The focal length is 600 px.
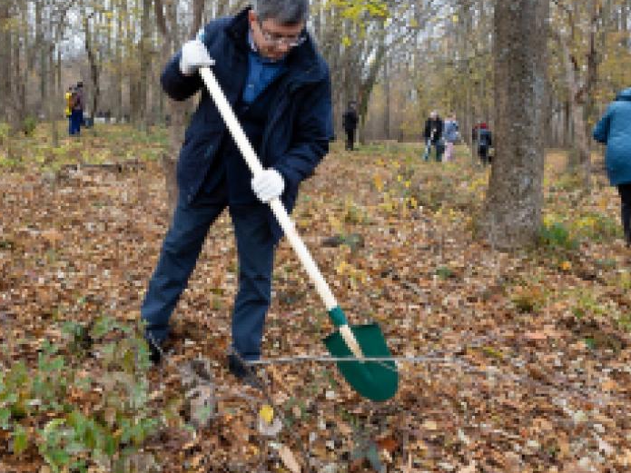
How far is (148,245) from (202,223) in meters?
2.60

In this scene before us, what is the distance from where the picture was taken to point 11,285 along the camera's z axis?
411 centimetres

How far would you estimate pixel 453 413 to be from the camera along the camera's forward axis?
3337 millimetres

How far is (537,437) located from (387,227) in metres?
3.87

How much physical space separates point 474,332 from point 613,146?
9.84 feet

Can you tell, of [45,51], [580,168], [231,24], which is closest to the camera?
[231,24]

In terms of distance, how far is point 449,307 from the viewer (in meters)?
4.75

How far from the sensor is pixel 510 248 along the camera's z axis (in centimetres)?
591

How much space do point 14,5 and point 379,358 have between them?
15668mm

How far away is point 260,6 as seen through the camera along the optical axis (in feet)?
8.58

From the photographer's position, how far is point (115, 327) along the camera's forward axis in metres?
3.20

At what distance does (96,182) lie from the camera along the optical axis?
8406 mm

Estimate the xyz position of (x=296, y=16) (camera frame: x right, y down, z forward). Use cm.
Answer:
(-9, -97, 257)

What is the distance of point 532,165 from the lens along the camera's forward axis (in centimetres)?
573

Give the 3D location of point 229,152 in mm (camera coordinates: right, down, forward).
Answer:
(-443, -427, 2947)

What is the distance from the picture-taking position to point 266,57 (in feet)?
9.24

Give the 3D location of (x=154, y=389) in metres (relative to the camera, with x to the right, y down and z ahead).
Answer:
(-0.84, 0.78, 3.05)

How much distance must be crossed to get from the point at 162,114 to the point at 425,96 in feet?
42.0

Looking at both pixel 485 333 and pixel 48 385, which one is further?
pixel 485 333

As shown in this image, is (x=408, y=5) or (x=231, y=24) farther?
(x=408, y=5)

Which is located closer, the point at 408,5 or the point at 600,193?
the point at 408,5

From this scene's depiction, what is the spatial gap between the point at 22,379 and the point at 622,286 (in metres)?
4.74

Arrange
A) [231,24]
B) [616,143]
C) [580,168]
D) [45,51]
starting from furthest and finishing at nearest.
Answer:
1. [45,51]
2. [580,168]
3. [616,143]
4. [231,24]
